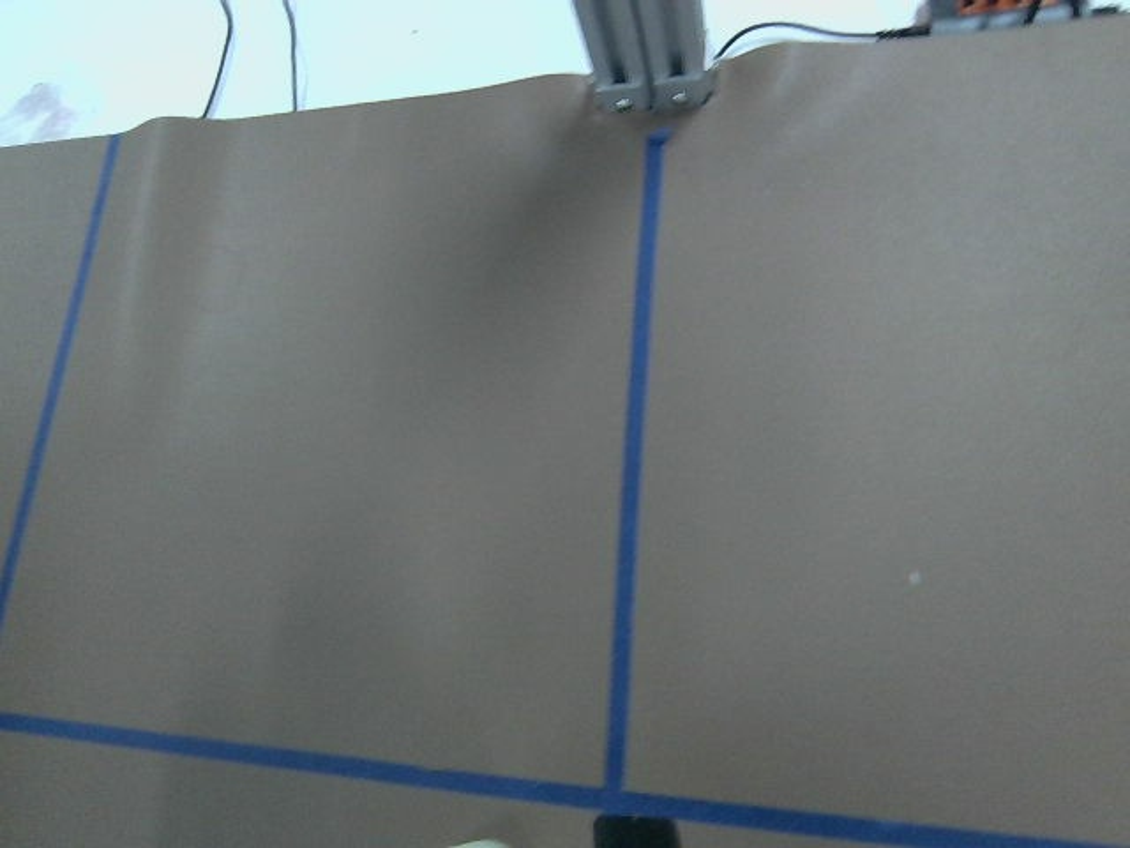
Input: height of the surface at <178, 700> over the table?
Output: The surface at <178, 700> is 0.000 m above the table.
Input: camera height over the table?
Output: The lens's height over the table is 0.421 m.
